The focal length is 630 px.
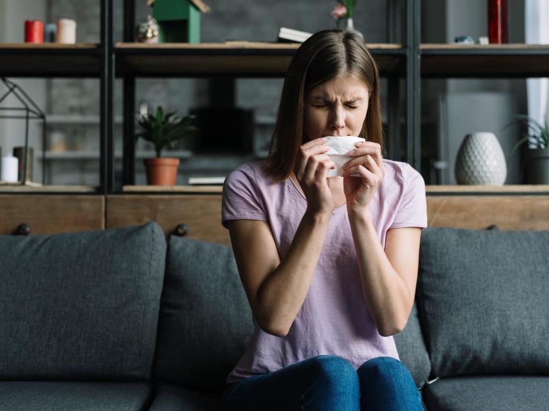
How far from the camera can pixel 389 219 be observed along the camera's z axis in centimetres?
138

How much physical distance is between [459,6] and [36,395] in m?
5.20

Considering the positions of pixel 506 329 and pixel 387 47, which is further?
pixel 387 47

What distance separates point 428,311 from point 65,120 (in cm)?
574

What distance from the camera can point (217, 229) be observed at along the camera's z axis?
78.8 inches

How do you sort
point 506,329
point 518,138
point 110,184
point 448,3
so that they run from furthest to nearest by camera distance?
1. point 448,3
2. point 518,138
3. point 110,184
4. point 506,329

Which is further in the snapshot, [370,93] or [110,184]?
[110,184]

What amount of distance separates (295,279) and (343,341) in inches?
6.8

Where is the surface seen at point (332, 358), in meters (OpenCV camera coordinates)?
(0.10, 0.27, 1.13)

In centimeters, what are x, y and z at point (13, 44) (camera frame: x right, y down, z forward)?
(-85, -52, 206)

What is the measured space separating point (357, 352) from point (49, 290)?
88 centimetres

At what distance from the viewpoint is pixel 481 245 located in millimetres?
1788

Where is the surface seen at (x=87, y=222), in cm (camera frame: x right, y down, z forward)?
(-60, 6, 203)

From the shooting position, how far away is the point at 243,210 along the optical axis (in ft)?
4.46

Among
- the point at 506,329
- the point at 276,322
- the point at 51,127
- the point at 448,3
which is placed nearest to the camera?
the point at 276,322

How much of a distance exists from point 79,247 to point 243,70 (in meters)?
0.94

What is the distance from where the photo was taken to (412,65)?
2049 millimetres

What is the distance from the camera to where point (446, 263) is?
1.77 m

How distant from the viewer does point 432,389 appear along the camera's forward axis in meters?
1.62

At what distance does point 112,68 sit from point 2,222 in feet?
1.98

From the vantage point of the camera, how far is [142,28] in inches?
85.1

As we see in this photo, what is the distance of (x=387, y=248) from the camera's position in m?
1.36
